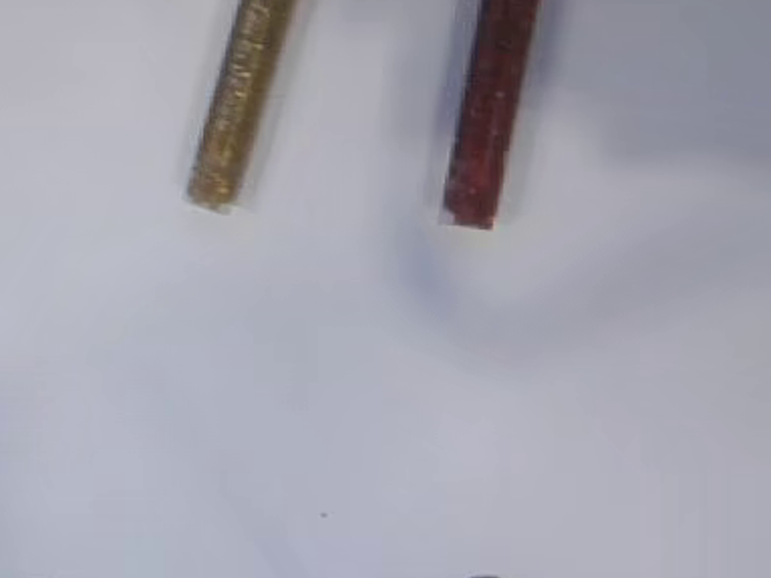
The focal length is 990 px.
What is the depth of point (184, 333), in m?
0.307
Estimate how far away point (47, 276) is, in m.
0.318
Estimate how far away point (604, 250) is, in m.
0.259
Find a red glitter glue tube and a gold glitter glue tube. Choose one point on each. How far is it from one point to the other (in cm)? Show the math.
Red glitter glue tube: at (510, 13), depth ≈ 24.6 cm
Gold glitter glue tube: at (228, 117), depth ≈ 27.2 cm
Gap in the image plane ≈ 7.3 cm
Depth gap = 27.2 - 24.6 = 2.6 cm
Distance = √(gap in the image plane² + depth gap²) = √(7.3² + 2.6²) = 7.7 cm
